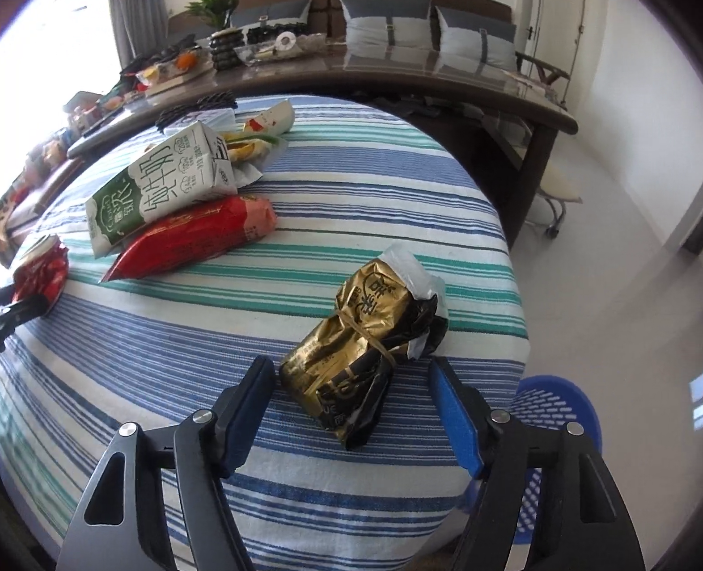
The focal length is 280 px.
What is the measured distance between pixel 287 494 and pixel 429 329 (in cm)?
9.1

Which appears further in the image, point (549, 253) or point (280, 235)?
point (549, 253)

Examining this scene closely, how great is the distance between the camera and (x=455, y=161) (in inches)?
9.36

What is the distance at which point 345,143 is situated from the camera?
0.820 feet

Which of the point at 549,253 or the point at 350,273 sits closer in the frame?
the point at 350,273

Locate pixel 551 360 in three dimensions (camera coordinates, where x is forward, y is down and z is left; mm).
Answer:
(569, 195, -529)

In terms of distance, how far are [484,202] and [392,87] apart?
333mm

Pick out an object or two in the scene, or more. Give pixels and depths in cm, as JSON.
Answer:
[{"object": "gold foil bag", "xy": [370, 347], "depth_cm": 9.8}, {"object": "green-and-white milk carton", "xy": [160, 182], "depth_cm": 12.8}, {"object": "red snack packet", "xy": [196, 236], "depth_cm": 14.4}, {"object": "blue perforated basket", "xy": [553, 405], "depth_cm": 33.3}]

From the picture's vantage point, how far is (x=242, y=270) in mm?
156

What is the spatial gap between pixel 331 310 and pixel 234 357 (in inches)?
2.16

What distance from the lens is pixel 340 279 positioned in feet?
0.499

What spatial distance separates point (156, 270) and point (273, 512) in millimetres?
150

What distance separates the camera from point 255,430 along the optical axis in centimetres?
8.7

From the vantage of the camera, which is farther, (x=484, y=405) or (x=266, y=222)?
(x=266, y=222)

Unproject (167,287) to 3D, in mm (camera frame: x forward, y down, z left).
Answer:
(148, 1, 117)

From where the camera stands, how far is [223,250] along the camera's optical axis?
160 mm

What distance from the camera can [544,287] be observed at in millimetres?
698

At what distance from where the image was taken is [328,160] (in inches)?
9.03
